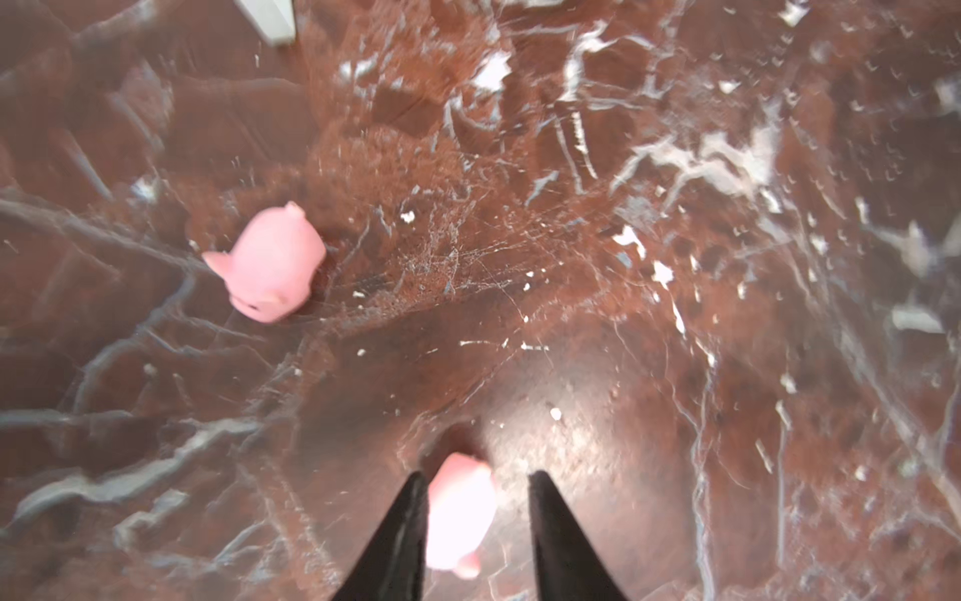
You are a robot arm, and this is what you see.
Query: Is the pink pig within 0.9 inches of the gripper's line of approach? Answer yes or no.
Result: no
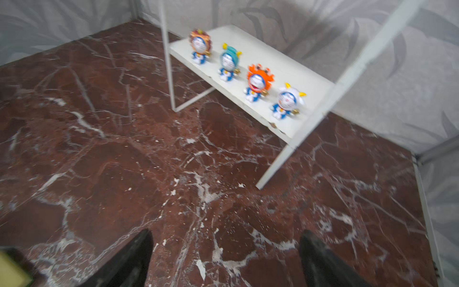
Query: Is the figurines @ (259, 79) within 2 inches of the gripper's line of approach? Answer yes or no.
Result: no
